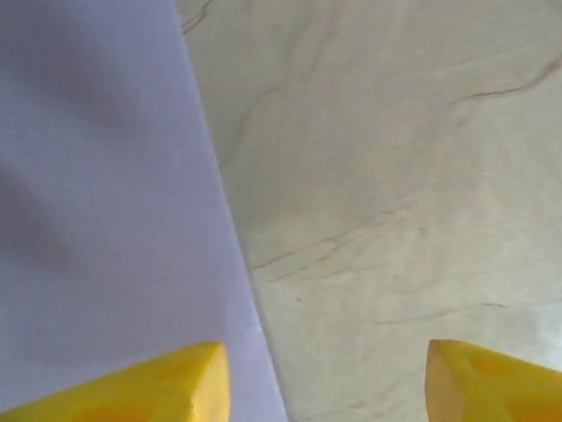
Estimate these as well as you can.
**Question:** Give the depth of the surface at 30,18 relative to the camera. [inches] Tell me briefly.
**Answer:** The depth of the surface at 30,18 is 4 inches.

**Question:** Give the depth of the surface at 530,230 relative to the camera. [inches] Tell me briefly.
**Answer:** The depth of the surface at 530,230 is 5 inches.

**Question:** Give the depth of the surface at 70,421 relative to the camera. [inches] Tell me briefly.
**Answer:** The depth of the surface at 70,421 is 3 inches.

